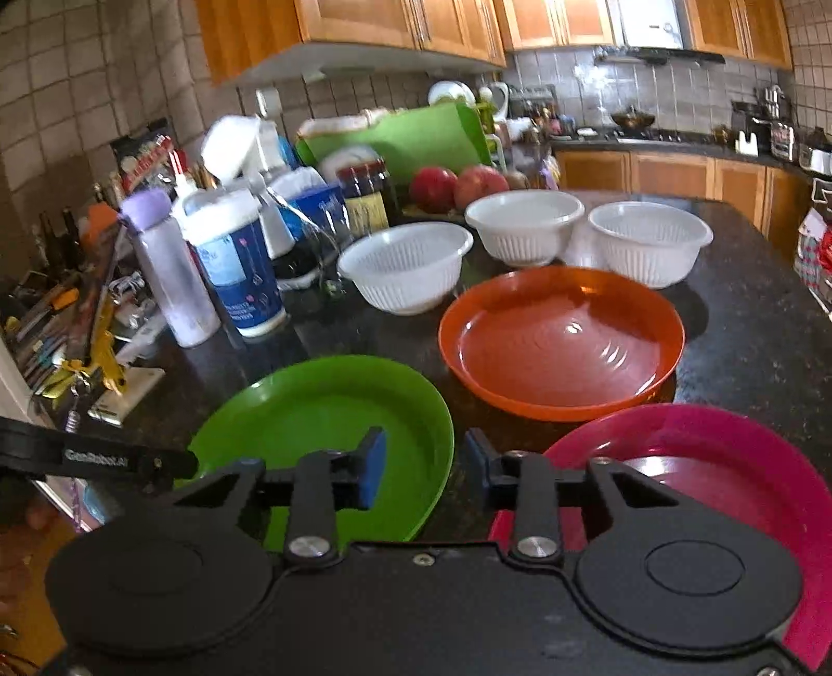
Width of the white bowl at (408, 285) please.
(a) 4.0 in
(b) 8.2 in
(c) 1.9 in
a
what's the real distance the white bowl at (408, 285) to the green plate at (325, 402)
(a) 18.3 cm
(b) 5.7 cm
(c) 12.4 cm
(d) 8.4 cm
c
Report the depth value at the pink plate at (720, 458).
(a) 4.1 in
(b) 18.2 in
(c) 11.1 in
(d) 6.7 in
d
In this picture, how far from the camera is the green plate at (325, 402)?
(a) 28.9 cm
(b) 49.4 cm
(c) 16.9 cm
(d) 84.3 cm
a
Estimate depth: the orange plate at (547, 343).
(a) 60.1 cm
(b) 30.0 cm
b
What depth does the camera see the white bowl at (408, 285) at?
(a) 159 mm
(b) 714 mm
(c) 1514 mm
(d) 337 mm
d
